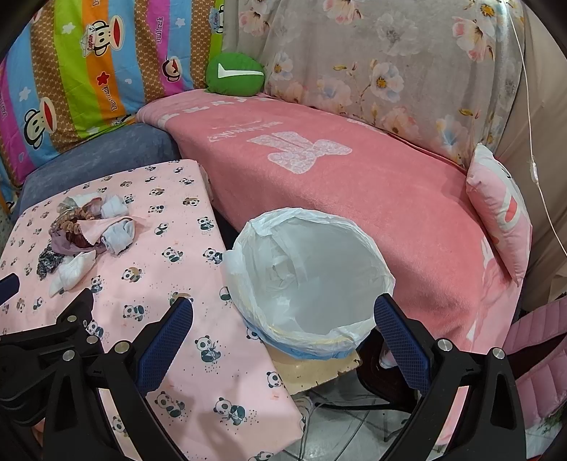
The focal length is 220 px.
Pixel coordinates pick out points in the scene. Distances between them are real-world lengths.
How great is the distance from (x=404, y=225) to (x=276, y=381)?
1.156 ft

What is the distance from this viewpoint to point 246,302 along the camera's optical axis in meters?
0.26

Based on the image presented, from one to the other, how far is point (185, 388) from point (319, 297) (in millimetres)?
354

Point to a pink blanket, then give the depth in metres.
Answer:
(356, 197), 0.438 metres

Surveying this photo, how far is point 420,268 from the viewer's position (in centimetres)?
33.0

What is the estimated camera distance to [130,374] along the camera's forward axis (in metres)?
0.05

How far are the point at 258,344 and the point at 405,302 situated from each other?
27.8 centimetres

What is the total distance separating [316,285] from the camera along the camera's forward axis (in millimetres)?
499

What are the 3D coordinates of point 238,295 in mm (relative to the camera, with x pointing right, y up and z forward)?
(-56, -81, 268)

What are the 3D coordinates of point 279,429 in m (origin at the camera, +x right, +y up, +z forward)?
(-0.005, -0.212, 0.170)

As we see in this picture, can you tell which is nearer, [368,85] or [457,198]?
[457,198]

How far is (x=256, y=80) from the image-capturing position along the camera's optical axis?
3.518 feet

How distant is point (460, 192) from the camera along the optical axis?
54.0 cm

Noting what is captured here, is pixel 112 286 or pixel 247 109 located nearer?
pixel 112 286

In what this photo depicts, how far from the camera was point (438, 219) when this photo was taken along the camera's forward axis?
1.381 ft

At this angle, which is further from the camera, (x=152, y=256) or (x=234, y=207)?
(x=234, y=207)

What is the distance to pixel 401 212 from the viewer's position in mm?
421

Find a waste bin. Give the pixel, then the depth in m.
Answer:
(309, 280), 0.510 m

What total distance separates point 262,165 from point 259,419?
47.0 centimetres
